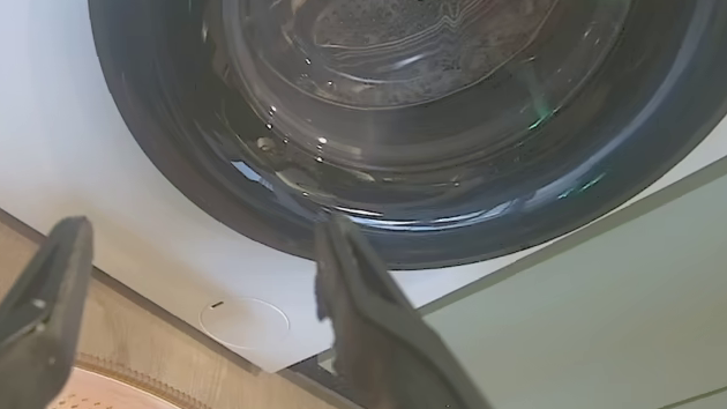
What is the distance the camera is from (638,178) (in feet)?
1.726

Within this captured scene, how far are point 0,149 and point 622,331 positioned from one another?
0.752 meters

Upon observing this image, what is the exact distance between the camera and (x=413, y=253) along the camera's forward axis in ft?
1.872

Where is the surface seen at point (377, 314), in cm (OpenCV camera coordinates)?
(0.2, 1.6, 8.6)

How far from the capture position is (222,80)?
45.8 centimetres

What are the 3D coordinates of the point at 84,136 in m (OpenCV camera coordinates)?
(-0.260, -0.062, 0.492)

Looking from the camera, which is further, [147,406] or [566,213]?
[566,213]

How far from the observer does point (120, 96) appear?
429mm

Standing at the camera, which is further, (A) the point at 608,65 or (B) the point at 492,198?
(B) the point at 492,198

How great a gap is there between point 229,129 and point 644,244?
0.455 meters

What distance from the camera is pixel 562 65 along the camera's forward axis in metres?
0.491

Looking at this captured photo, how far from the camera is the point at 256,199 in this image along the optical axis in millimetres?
515

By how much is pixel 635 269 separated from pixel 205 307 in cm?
48.2

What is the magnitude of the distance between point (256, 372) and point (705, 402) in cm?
63.7

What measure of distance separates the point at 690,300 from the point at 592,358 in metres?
0.142

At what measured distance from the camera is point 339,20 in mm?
464

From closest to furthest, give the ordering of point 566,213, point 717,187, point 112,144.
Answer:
point 112,144 < point 566,213 < point 717,187

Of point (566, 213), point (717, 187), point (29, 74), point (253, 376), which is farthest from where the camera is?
point (253, 376)

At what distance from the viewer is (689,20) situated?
439 mm

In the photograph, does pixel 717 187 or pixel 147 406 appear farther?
pixel 717 187

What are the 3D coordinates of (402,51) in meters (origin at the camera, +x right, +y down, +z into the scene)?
(0.031, -0.128, 0.490)

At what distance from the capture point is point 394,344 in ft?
0.272

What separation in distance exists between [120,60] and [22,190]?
23.5 centimetres
